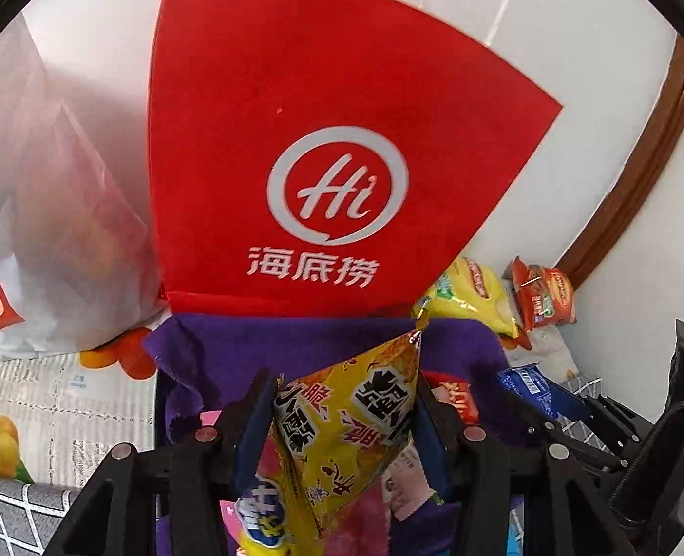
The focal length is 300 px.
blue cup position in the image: no blue cup visible
the spot at pixel <194, 364> range from camera: 0.21 metres
depth of the purple cloth-lined bin at <296, 342>: 0.25 metres
line length the red paper bag at <325, 181> to the spot at pixel <270, 104>: 0.06 metres
range to the yellow triangular snack bag: 0.09 metres
